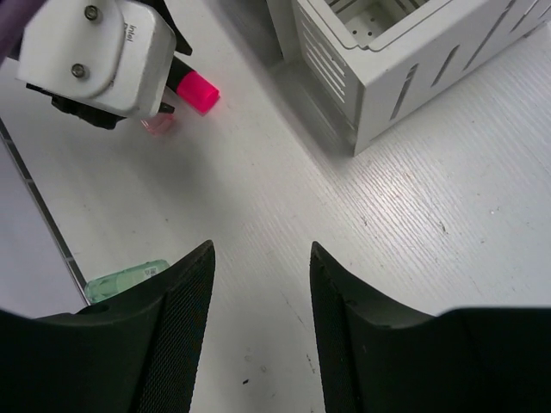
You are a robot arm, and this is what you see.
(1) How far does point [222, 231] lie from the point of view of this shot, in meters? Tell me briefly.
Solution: Somewhere near 0.302 m.
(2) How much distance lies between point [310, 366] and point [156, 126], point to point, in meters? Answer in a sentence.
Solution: It comes to 0.253 m.
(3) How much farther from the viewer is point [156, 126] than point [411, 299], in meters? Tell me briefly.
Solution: Around 0.046 m deeper.
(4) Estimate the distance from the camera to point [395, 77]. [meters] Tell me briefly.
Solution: Looks like 0.174 m.
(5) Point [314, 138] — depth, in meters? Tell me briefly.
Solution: Somewhere near 0.294 m.
